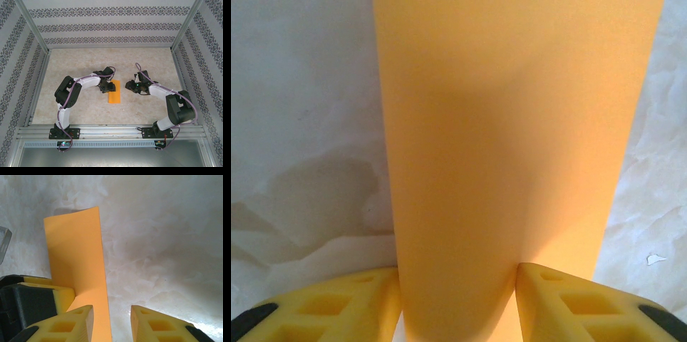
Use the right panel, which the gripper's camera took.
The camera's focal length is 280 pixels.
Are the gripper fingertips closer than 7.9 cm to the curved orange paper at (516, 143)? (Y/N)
Y

